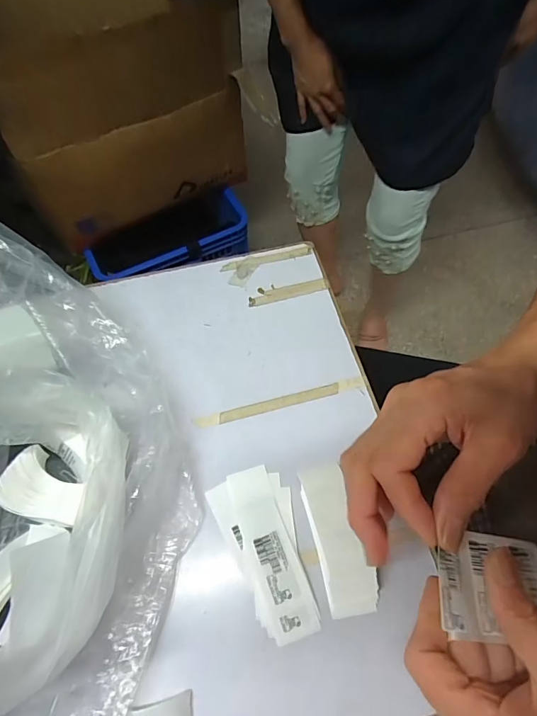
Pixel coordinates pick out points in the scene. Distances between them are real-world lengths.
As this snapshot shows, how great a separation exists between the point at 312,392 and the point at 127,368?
0.149 meters

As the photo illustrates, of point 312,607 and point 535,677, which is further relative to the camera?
point 312,607

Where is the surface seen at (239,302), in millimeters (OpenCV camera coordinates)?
(-27, -50, 377)

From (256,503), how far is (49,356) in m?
0.183

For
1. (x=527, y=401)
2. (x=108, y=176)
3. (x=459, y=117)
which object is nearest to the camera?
(x=527, y=401)

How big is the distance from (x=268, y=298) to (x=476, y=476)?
0.238m

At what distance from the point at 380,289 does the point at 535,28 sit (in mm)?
680

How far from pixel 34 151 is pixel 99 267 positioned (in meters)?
0.300

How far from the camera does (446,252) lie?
1348 mm

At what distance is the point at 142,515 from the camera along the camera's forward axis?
0.277m

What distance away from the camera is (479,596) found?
7.78 inches

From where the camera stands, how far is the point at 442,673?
6.57 inches

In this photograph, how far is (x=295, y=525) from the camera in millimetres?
280

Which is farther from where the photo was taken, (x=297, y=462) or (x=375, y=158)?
(x=375, y=158)

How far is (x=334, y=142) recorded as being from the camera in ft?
2.832

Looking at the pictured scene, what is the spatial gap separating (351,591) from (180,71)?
104.5 cm

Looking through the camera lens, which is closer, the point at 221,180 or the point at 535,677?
the point at 535,677

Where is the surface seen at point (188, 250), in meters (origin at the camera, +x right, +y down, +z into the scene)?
(-0.201, -0.264, 1.026)

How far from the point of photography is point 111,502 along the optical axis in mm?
223

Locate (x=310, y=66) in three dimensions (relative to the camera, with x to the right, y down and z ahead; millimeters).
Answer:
(71, -494, 726)

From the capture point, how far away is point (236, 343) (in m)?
0.356

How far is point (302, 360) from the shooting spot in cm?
35.0

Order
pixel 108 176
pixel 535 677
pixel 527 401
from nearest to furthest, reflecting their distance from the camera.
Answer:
pixel 535 677 → pixel 527 401 → pixel 108 176
